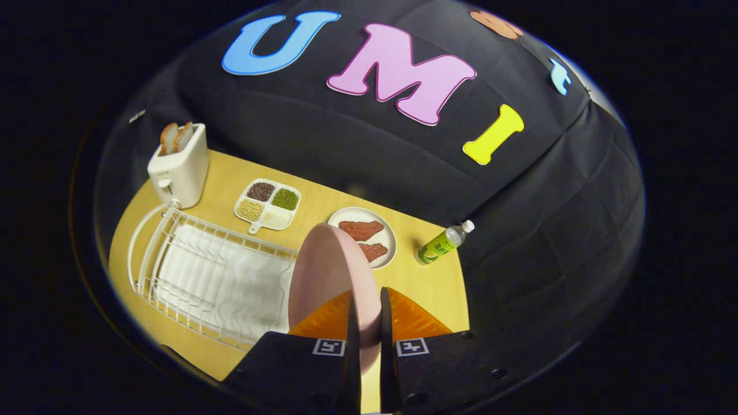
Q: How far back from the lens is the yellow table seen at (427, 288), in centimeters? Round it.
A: 49
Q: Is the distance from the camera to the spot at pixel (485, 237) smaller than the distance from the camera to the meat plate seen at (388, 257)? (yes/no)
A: no
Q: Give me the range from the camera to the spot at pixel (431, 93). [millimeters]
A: 412
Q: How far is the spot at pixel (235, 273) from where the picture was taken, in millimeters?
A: 297
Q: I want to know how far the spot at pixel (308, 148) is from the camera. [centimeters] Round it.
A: 54
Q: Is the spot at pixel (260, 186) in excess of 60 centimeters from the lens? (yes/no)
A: no
